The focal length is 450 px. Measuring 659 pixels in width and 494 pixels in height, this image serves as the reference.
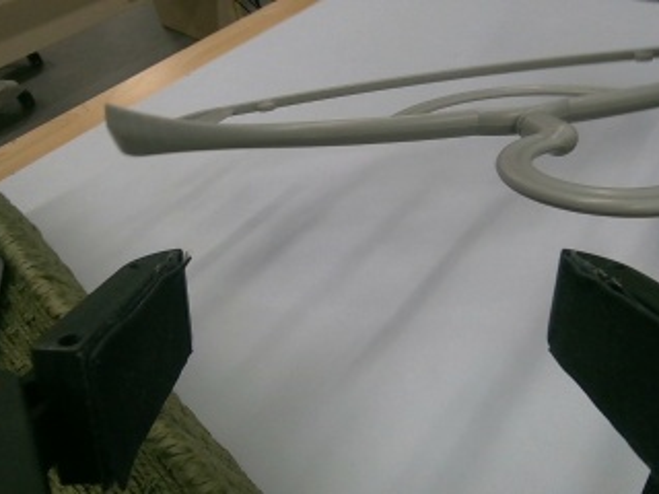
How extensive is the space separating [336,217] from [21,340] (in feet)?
0.723

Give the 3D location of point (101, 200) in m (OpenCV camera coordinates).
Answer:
(-0.187, -0.038, 0.363)

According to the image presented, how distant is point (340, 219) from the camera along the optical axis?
32.8 centimetres

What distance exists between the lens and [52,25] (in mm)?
1278

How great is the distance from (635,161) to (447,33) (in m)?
0.250

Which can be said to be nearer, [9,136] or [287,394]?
[287,394]

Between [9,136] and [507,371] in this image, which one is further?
[9,136]

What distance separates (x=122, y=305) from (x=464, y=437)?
20.1 cm

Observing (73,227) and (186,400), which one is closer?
(186,400)

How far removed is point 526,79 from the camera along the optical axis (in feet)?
1.382

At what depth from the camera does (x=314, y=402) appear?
242 millimetres

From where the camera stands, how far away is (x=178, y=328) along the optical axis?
0.091 m

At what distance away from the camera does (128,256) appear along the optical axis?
0.323 m

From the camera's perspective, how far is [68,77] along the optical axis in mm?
1800

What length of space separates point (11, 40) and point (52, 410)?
1548 millimetres

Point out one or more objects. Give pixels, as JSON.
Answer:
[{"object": "hanger", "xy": [423, 124]}]

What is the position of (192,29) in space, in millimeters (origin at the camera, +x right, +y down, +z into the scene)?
(-594, -941, 1918)

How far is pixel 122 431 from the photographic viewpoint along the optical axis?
0.227 feet
